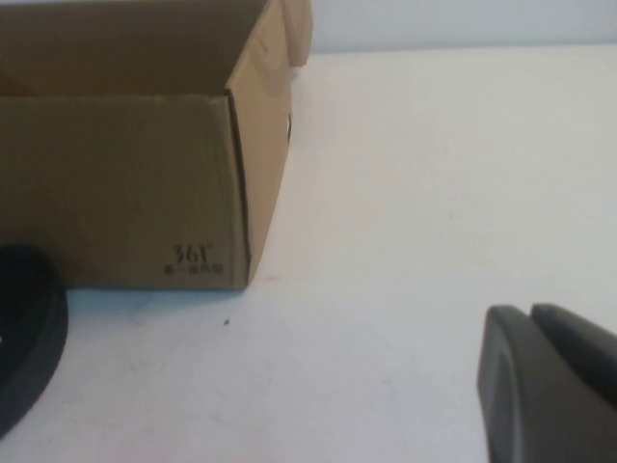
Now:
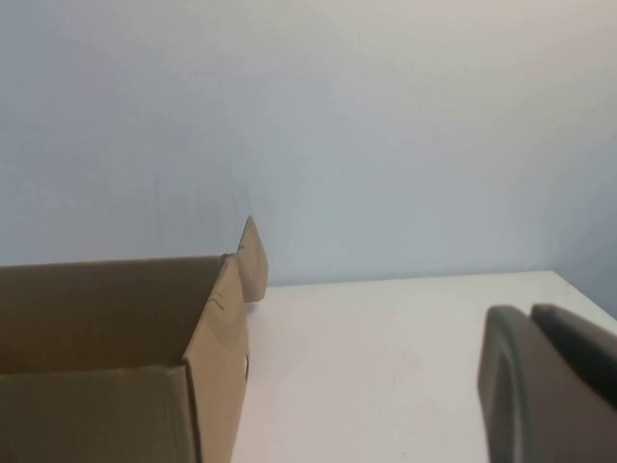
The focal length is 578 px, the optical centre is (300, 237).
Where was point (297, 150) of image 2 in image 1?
out of view
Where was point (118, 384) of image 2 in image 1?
[156, 112]
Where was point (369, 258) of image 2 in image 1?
[427, 24]
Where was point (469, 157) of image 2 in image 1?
out of view
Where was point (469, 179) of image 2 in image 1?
out of view
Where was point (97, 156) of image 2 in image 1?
out of view
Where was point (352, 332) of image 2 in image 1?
[401, 102]
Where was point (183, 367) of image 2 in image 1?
[226, 98]
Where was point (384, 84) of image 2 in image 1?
out of view
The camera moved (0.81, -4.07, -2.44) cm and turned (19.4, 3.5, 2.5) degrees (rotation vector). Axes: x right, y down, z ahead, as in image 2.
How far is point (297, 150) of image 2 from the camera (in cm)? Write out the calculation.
Same point in image 1: out of view, so can't triangulate
Depth by eye ≈ 73.3 cm
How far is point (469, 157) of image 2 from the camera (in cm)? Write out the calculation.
Same point in image 1: out of view, so can't triangulate
Depth by eye ≈ 73.5 cm
